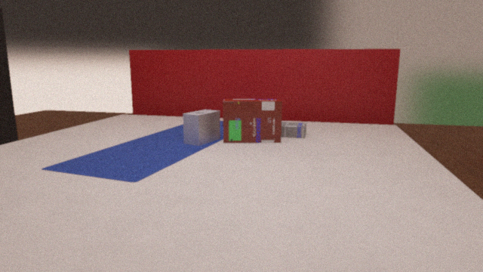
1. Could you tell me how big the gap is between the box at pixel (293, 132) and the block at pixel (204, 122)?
About 15.0 cm
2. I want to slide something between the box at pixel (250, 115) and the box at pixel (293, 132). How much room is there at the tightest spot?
About 2.4 cm
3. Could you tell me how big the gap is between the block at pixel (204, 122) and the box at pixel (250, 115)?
About 1.0 cm
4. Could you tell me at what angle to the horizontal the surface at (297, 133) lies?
About 90 degrees
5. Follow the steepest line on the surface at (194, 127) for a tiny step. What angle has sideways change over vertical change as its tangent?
About 0 degrees
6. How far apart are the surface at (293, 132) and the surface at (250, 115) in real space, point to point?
About 15.3 cm
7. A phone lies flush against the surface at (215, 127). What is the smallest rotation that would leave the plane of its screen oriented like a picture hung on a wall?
About 0 degrees
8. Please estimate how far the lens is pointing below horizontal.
About 12 degrees
